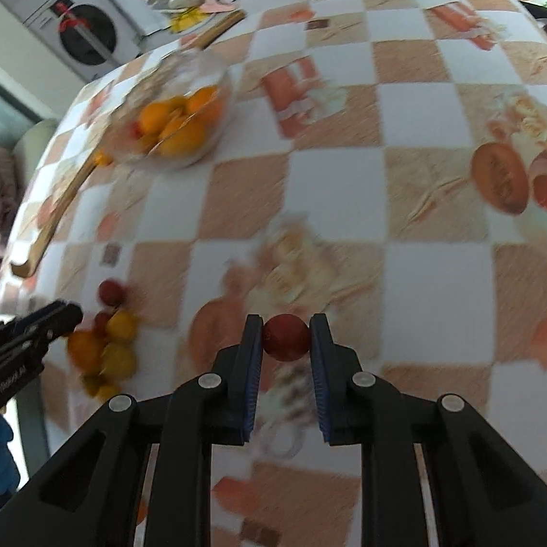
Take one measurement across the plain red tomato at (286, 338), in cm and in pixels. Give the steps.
Physical size ≈ 2.0 cm
Edge pixels: (286, 313), (286, 362)
Size in the image = 362 - 313 = 49 px
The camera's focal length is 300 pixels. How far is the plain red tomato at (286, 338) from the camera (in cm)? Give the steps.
Distance = focal length × physical size / size in the image = 300 × 2.0 / 49 = 12.2 cm
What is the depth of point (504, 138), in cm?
14.9
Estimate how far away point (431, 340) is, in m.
0.135
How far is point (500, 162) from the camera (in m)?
0.147
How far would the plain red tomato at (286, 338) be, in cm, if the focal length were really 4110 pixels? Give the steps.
Distance = focal length × physical size / size in the image = 4110 × 2.0 / 49 = 167.8 cm
